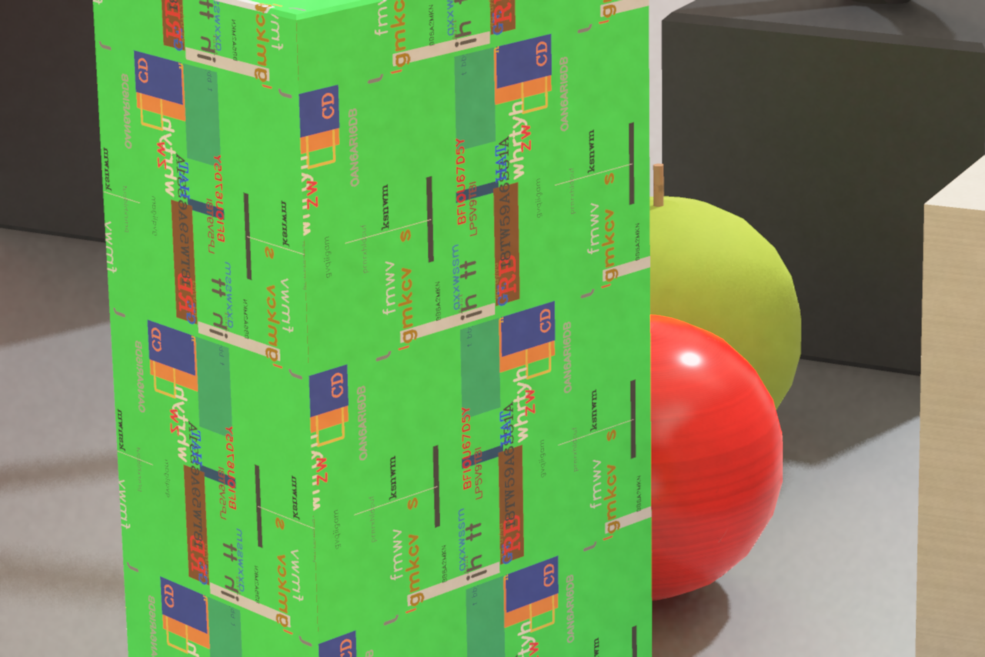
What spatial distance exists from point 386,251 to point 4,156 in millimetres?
433

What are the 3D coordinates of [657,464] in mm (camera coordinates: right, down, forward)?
(35, 29, 768)

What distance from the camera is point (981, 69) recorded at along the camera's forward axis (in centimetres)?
90.9

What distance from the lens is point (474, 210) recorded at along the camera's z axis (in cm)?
68.0

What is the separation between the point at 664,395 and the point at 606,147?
88mm

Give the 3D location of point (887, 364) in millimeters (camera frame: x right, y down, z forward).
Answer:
(104, 9, 945)

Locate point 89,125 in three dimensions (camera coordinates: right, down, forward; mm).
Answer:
(-119, -60, 1061)

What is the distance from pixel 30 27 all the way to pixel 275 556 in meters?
0.414

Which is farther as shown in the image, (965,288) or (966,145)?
(966,145)

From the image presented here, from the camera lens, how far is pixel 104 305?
101.4 cm

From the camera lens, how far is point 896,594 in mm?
803

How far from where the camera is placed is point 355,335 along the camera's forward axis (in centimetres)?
66.6

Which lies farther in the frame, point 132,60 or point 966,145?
point 966,145

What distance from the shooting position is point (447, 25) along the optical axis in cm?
66.5

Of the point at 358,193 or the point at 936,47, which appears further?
the point at 936,47

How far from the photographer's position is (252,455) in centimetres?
67.8

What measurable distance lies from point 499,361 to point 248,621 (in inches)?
2.73

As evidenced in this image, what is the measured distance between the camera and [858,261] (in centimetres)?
94.1

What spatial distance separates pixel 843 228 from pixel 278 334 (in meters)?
0.307

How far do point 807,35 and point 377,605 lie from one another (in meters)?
0.294

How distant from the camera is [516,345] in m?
0.696
